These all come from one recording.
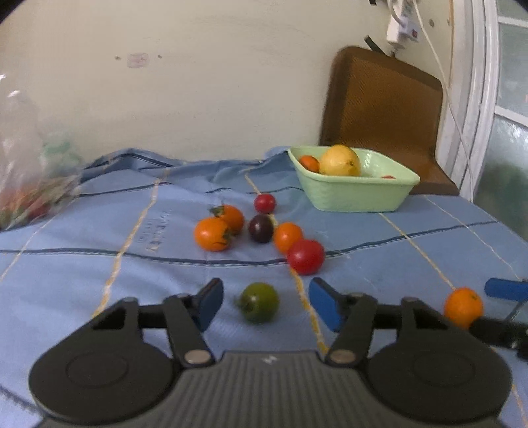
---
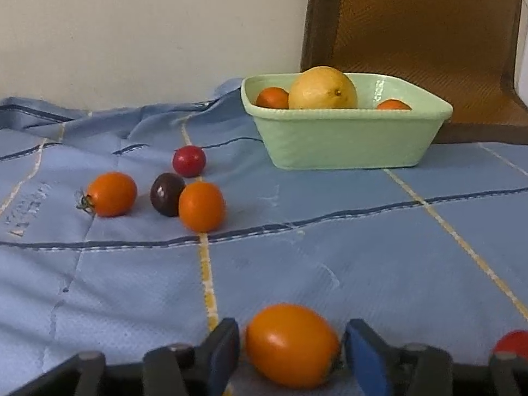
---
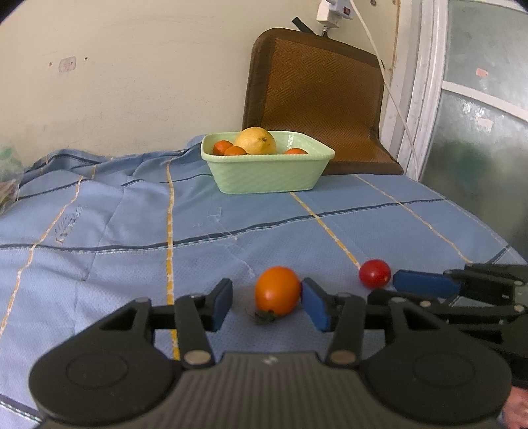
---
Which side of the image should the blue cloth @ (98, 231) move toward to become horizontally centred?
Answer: right
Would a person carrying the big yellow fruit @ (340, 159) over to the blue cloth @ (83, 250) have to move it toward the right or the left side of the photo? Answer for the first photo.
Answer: left
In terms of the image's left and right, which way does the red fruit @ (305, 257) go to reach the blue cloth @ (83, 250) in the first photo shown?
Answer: left
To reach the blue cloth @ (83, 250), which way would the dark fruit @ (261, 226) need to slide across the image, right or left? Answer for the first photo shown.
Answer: left
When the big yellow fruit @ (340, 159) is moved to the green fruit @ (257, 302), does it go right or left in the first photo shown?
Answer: left
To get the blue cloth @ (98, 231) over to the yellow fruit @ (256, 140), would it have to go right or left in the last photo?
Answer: right
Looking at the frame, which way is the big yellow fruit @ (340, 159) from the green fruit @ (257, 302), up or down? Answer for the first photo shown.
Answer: up
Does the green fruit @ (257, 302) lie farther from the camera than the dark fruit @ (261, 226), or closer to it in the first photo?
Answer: closer
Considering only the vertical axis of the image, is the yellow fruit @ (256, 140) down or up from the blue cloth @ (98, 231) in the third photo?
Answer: up
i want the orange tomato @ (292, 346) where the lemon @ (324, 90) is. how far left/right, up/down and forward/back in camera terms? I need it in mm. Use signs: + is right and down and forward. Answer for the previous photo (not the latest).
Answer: 25, -168, 211
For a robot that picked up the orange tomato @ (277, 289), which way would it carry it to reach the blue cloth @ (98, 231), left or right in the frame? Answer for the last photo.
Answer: left
